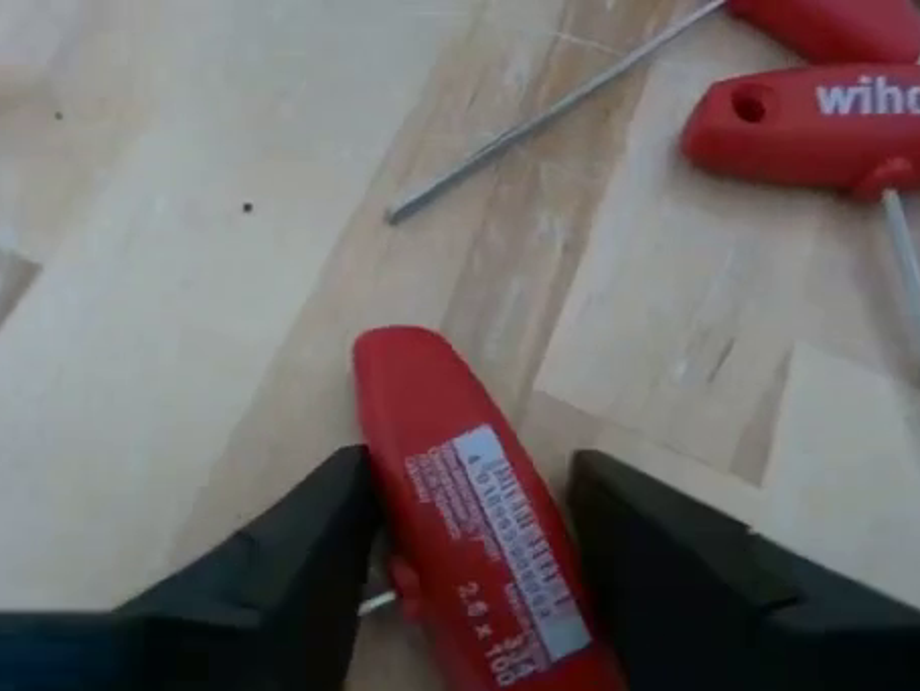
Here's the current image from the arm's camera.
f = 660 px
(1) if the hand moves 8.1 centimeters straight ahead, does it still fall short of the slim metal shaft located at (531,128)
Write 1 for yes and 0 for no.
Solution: 0
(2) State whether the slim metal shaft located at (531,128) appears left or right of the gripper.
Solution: Right
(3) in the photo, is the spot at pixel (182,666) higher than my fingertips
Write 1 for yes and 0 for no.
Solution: 0
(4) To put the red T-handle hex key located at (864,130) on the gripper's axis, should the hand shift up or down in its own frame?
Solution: Up
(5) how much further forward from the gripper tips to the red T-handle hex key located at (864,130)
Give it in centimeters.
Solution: ~2.7 centimeters
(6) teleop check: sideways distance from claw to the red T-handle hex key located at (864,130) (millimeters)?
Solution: Right by 69 millimeters
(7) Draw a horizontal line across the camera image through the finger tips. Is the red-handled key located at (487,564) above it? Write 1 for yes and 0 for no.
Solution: 0
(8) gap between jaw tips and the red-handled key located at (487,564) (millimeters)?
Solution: ~27 millimeters
